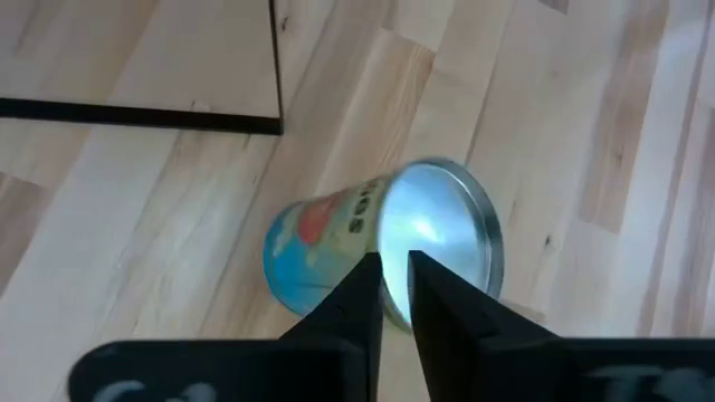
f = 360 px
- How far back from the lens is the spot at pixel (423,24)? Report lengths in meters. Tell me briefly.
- The camera sees the spot at pixel (423,24) at a depth of 0.254 m.
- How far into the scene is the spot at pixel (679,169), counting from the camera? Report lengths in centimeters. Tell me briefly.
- Seen from the camera, the spot at pixel (679,169) lies at a depth of 28.8 cm.
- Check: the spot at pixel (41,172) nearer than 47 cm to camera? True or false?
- true
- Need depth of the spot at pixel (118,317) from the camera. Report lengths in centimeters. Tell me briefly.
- From the viewpoint of this photo, the spot at pixel (118,317) is 20.0 cm away.
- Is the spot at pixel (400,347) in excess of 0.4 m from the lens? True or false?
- false
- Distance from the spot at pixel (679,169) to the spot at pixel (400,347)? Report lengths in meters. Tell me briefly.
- The distance from the spot at pixel (400,347) to the spot at pixel (679,169) is 0.267 m.
